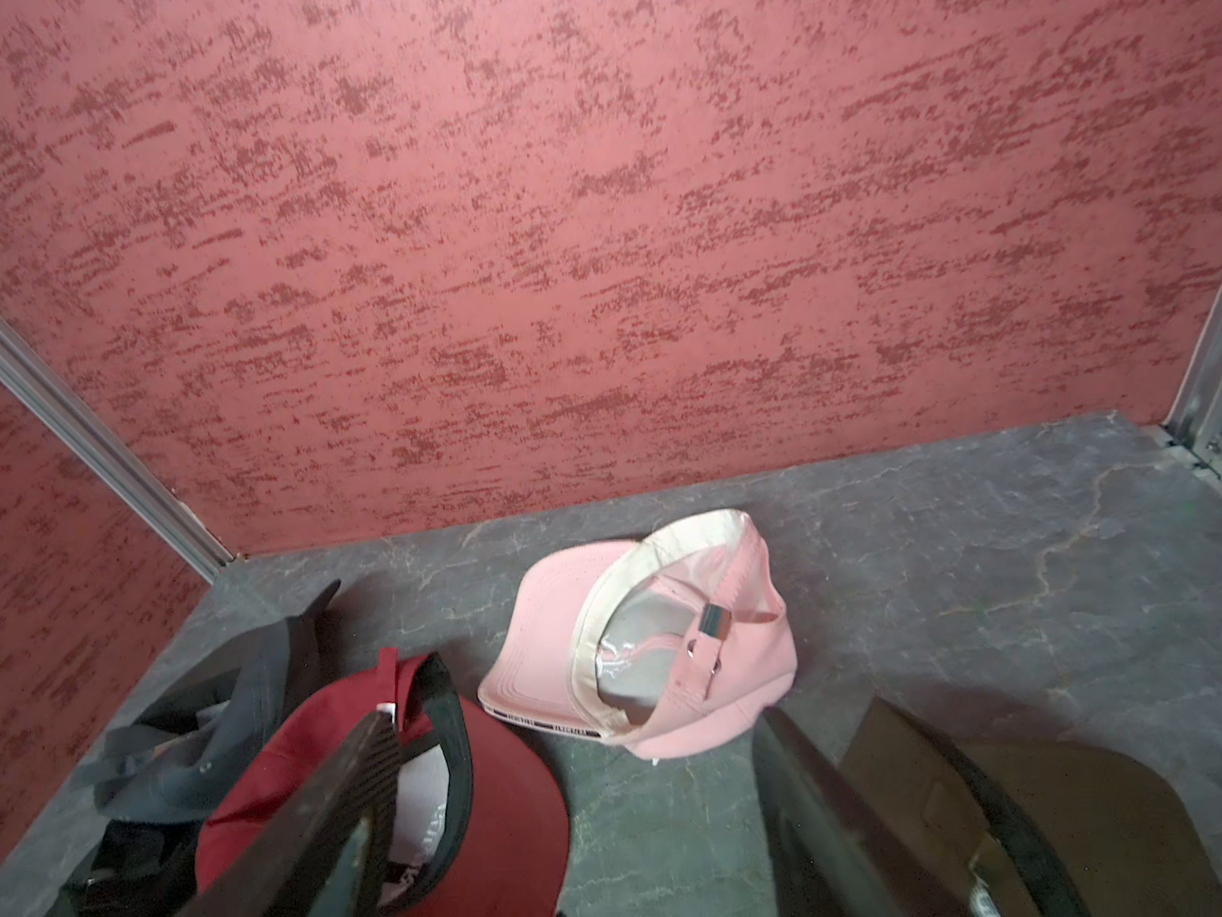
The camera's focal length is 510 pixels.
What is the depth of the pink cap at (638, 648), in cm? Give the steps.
Actual span ~ 26.2 cm
Edge pixels: (478, 691), (784, 610)
Span in pixels = sqrt((784 - 478)**2 + (691 - 610)**2) = 317 px
Depth = focal length * actual span / span in pixels = 510 * 26.2 / 317 = 42.2 cm
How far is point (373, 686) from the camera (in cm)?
42.7
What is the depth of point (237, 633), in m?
0.655
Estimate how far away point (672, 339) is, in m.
0.495
